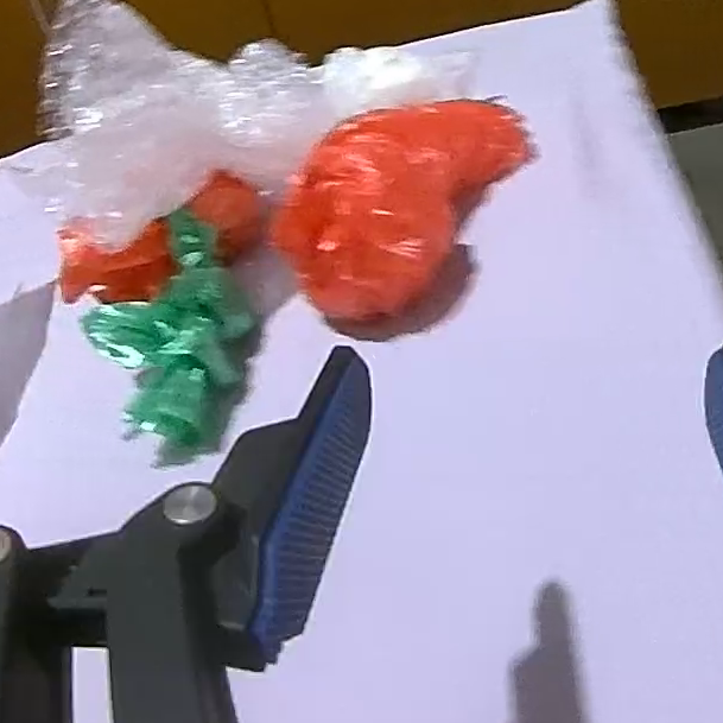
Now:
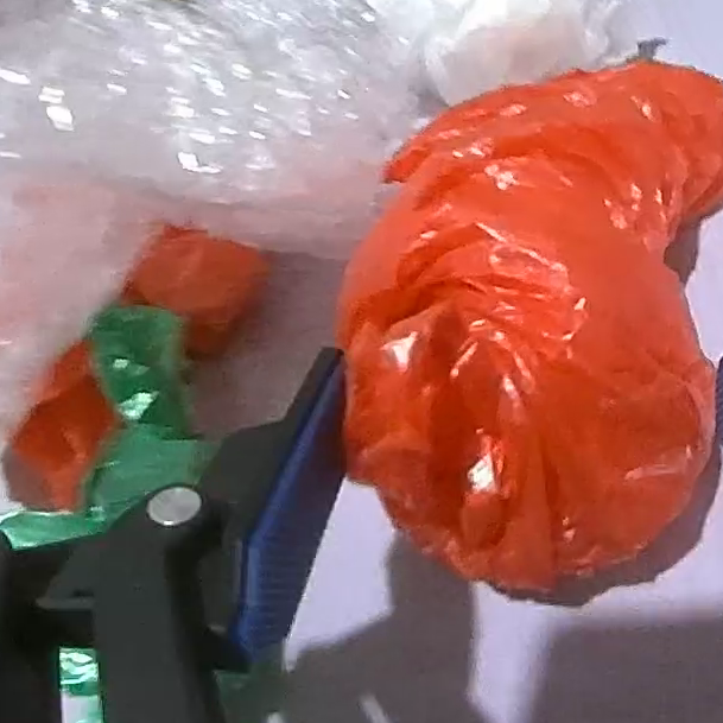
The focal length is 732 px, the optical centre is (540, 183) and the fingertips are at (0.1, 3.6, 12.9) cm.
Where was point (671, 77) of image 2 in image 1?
[464, 105]
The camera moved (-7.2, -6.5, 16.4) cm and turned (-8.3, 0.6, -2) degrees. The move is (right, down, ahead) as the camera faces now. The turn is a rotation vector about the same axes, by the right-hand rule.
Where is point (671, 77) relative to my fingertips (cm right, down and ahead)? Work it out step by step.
In image 1: (464, 105)
Lens distortion: small
With the camera's turn undone = (464, 105) rotated by (8.3, -0.6, 2) degrees = (459, -8)
Disparity in x = 459 - 671 = -212 px
Pixels from centre = 459 - 540 = -81 px
Depth = (focal length · move right - pixels from centre · move ahead) / disparity = (732 · (-7.2) - (-81) · 16.4) / (-212) = (-5270.4 - (-1328.4)) / (-212) = -3942 / (-212) = 18.6 cm
Right of the camera = (x - centre x) · depth / focal length = (671 - 540) · 18.6 / 732 = 3.3 cm
Down from the camera = (y - centre y) · depth / focal length = (77 - 183) · 18.6 / 732 = -2.7 cm
From the fingertips = (right, down, depth) - fingertips = (3.3, -2.7, 18.6) - (0.1, 3.6, 12.9) = (3.2, -6.3, 5.7) cm
Between the fingers? no
